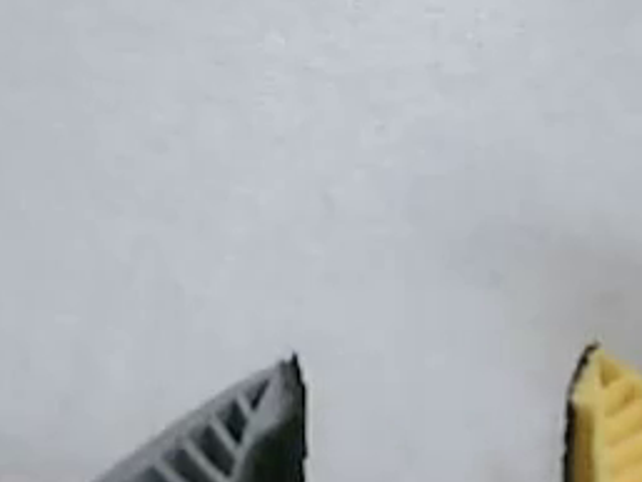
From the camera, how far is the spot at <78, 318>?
0.289 m
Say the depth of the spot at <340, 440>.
0.261 m
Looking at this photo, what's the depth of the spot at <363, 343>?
0.278 m
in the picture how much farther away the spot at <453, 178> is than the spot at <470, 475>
0.059 m
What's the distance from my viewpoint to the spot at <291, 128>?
0.330 m
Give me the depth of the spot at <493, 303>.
0.283 m
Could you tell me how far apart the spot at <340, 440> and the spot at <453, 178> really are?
0.087 m
